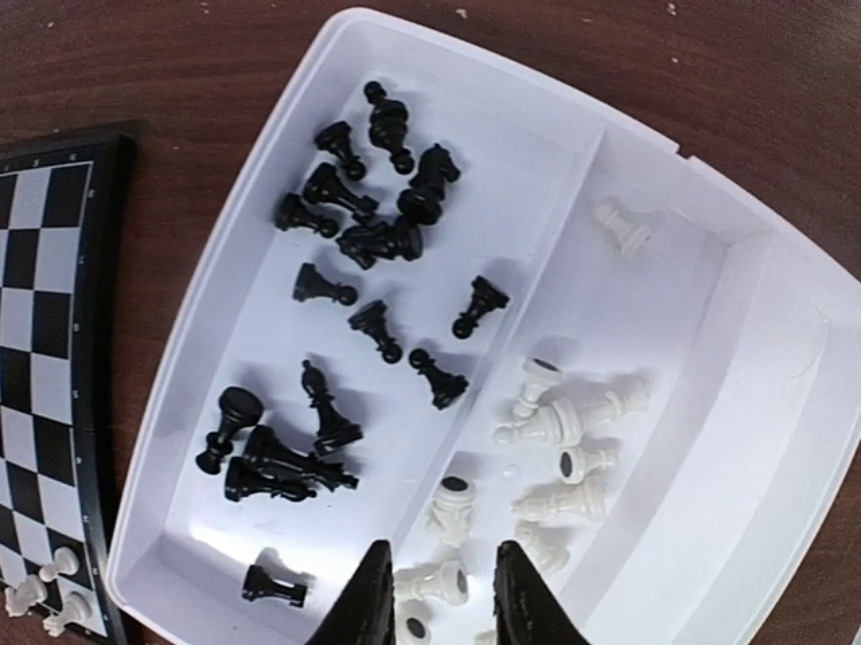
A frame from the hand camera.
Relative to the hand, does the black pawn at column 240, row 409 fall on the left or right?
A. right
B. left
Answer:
B
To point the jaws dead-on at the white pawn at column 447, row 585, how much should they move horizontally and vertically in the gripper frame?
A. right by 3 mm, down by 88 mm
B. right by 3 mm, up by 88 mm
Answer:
A
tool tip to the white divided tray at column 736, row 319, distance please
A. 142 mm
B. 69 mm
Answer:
A
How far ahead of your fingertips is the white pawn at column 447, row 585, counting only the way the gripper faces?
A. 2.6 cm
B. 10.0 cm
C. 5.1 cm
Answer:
C
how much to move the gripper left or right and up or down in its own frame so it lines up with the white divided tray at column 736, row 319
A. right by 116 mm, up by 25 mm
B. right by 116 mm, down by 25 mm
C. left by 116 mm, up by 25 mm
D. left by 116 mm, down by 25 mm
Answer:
A
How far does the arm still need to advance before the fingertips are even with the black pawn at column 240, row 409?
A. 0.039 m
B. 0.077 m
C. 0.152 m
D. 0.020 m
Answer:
B
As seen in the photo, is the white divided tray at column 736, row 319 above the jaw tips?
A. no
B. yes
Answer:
B
